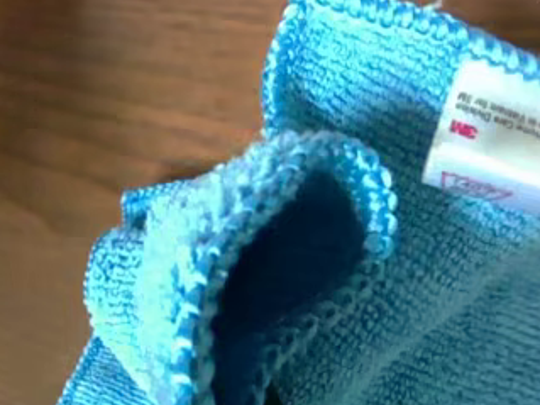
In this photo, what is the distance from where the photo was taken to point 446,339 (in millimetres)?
137

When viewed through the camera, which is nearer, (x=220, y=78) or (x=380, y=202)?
(x=380, y=202)

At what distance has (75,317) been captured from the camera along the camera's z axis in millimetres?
194

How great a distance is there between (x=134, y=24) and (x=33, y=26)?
0.050 meters

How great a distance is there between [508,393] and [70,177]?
0.162 m

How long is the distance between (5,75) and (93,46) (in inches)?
1.72

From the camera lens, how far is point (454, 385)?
0.134 m

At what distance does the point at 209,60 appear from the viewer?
202 millimetres

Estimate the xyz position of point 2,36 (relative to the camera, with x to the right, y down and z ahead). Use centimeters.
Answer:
(-11.7, -7.3, 23.2)

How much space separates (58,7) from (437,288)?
0.189 metres

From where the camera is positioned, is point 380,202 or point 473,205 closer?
point 380,202

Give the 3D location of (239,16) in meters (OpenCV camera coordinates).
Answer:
(-0.012, -0.068, 0.202)

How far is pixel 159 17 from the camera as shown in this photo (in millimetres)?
211

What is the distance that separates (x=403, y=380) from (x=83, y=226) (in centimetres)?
12.7

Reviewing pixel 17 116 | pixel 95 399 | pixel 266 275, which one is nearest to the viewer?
pixel 266 275

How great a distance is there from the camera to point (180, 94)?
0.202 metres

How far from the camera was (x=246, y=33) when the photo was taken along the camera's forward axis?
0.656 ft

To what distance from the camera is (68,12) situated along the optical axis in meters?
0.224

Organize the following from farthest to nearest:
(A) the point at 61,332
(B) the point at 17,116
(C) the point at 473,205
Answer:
(B) the point at 17,116, (A) the point at 61,332, (C) the point at 473,205

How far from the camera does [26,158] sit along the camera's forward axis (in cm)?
21.4

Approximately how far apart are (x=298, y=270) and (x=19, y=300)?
0.146 meters

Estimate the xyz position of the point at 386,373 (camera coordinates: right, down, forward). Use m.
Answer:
(0.027, 0.041, 0.132)

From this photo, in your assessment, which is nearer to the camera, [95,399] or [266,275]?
[266,275]
